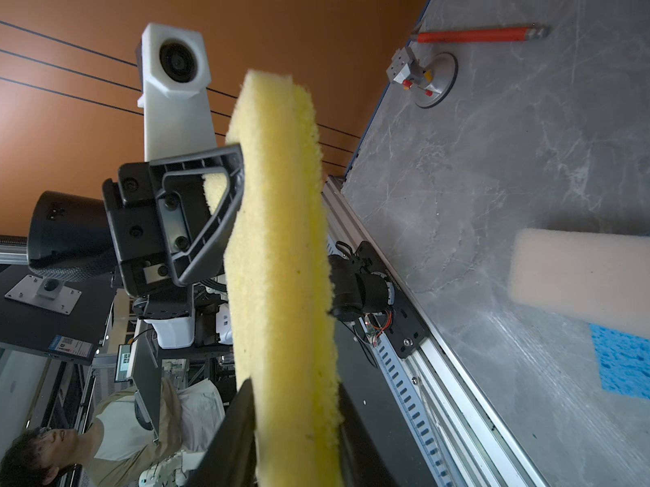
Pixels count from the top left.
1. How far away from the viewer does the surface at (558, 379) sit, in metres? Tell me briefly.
The surface at (558, 379) appears at a camera distance of 0.305 m.
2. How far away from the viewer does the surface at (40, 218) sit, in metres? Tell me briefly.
The surface at (40, 218) appears at a camera distance of 0.163 m.
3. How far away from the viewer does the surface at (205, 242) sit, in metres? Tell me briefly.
The surface at (205, 242) appears at a camera distance of 0.123 m.
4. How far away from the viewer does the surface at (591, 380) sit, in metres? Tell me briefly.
The surface at (591, 380) appears at a camera distance of 0.287 m.
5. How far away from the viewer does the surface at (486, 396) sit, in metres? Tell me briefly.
The surface at (486, 396) appears at a camera distance of 0.356 m.
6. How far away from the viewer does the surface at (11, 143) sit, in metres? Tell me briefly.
The surface at (11, 143) appears at a camera distance of 0.401 m.
